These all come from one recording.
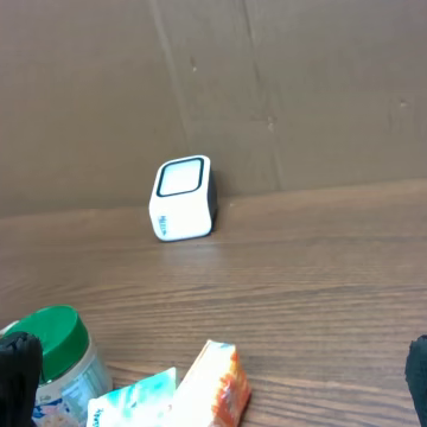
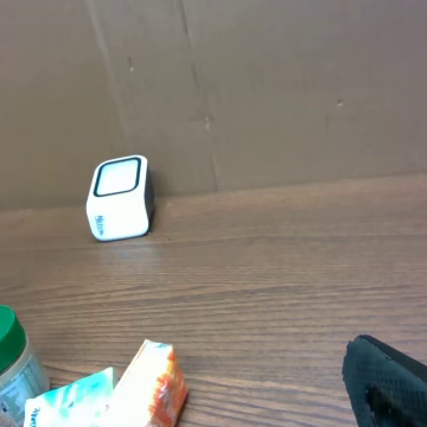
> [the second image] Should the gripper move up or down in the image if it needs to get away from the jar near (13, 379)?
up
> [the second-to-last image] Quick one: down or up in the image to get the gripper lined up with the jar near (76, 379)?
down
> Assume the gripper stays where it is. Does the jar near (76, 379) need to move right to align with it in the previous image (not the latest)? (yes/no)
yes
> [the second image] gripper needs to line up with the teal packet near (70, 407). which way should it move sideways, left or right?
left
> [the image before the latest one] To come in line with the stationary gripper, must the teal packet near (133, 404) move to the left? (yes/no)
no
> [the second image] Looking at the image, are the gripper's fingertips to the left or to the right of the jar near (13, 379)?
right
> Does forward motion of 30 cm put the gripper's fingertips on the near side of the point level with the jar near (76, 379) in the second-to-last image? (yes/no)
no
